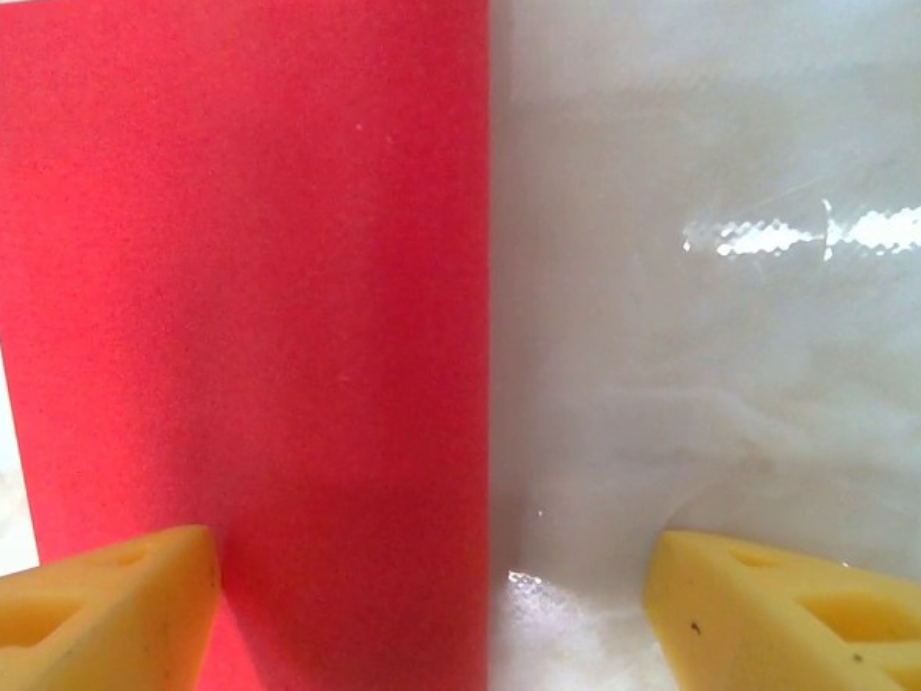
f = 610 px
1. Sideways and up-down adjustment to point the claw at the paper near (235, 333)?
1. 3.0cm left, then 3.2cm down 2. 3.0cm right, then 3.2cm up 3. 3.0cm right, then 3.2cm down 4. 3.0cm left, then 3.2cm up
4
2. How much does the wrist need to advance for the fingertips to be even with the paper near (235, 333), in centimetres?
1.1cm
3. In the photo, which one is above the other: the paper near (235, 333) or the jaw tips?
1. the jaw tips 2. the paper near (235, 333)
2
